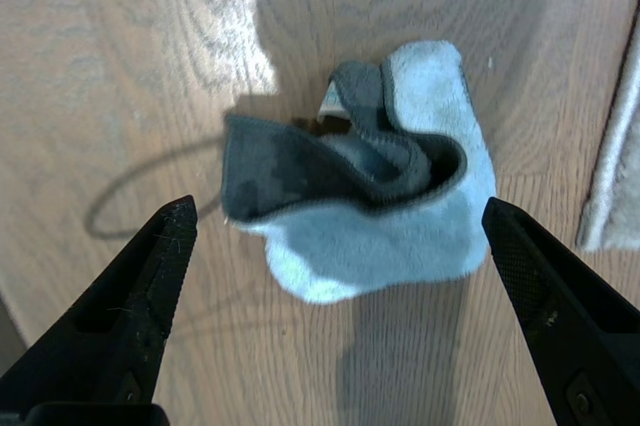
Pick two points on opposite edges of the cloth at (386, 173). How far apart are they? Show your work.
True span ≈ 13.4 cm
Opposite edges: (229, 220), (485, 145)
Apparent span = √((485 - 229)² + (220 - 145)²) = 267 px
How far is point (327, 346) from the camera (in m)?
0.314
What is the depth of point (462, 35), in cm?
20.7
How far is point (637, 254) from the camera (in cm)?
27.5
